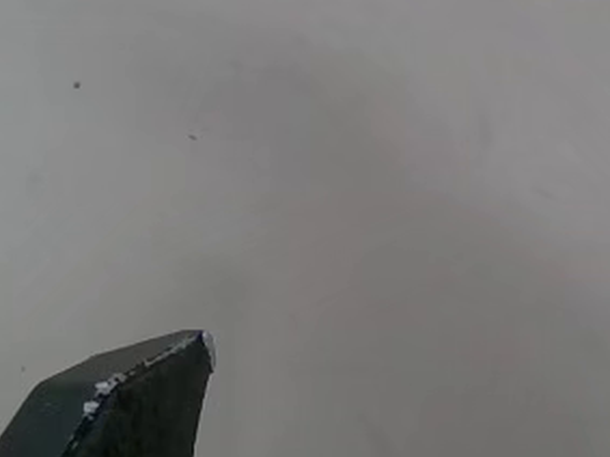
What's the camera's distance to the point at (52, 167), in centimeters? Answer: 15 cm
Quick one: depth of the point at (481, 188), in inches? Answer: 6 in
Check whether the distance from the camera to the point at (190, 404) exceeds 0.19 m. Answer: No
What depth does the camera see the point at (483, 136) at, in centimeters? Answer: 17 cm
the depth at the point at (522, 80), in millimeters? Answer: 179 mm
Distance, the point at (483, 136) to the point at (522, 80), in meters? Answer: 0.02 m
